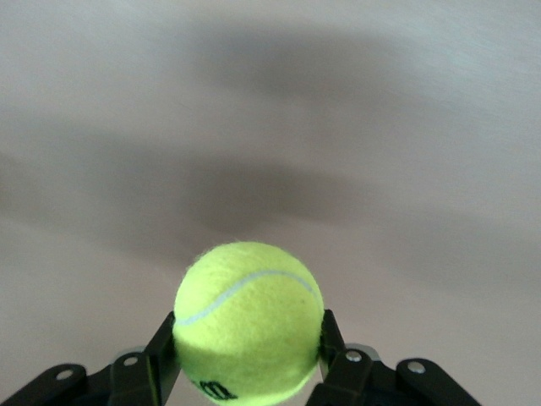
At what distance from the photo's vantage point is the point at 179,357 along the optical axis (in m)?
0.122

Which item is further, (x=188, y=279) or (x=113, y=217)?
(x=113, y=217)

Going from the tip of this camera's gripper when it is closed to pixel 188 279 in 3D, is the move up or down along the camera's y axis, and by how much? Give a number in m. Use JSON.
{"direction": "up", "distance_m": 0.031}

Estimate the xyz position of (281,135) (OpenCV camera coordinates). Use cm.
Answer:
(0.6, -5.1, 24.4)

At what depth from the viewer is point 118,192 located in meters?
0.306

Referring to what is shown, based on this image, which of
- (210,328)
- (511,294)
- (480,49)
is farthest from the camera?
(511,294)

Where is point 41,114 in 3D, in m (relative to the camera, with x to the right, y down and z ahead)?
(-0.210, -0.081, 0.294)

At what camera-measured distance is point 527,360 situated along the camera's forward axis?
263mm

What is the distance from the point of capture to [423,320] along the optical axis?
10.74 inches

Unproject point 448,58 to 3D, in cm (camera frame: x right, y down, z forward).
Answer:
(10.7, -8.9, 19.8)

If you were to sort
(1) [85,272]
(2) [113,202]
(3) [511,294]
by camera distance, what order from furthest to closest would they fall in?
(1) [85,272], (2) [113,202], (3) [511,294]

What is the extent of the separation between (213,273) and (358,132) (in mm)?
156

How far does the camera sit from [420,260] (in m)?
0.253

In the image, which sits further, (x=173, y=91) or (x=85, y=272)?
(x=85, y=272)

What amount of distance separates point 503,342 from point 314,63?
263mm

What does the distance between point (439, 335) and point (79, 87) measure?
1.209 ft

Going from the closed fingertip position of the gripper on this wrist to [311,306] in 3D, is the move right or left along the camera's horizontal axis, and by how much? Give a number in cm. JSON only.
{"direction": "right", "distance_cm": 2.5}

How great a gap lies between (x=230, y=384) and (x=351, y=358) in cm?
4.1

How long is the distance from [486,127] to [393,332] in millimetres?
183

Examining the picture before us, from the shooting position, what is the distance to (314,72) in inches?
8.69

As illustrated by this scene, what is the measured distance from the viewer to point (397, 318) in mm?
279

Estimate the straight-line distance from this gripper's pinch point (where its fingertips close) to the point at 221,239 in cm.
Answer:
14.0

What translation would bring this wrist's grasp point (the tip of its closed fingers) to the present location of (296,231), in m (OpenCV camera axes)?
(0.030, -0.037, 0.108)

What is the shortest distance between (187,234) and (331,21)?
210 millimetres

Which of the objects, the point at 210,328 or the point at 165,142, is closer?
the point at 210,328

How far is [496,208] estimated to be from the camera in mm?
223

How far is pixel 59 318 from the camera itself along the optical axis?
0.412 metres
